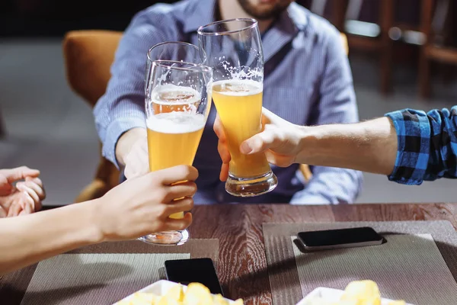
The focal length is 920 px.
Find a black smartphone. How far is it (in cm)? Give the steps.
Position in the image: (340, 239)
Edges: (300, 240), (381, 236)
Apparent size = √((381 - 300)² + (240 - 236)²) = 81 px
Actual size ≈ 12.5 cm
Depth = focal length × actual size / apparent size = 920 × 12.5 / 81 = 142.0 cm
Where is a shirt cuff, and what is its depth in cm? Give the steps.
Position in the image: (410, 146)
Edges: (410, 109), (410, 184)
Apparent size = 184 - 109 = 75 px
Actual size ≈ 12.8 cm
Depth = focal length × actual size / apparent size = 920 × 12.8 / 75 = 157.0 cm
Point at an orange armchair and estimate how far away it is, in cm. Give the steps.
Position in the image: (91, 88)
Edges: (87, 30), (98, 197)
Apparent size = √((98 - 87)² + (197 - 30)²) = 167 px
Actual size ≈ 37.5 cm
Depth = focal length × actual size / apparent size = 920 × 37.5 / 167 = 206.6 cm
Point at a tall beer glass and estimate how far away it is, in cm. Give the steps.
Position in the image: (175, 119)
Edges: (166, 244), (181, 46)
Apparent size = √((181 - 166)² + (244 - 46)²) = 199 px
Actual size ≈ 26.8 cm
Depth = focal length × actual size / apparent size = 920 × 26.8 / 199 = 123.9 cm
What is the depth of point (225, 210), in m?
1.555
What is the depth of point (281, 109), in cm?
198.2
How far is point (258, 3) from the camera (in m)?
1.878
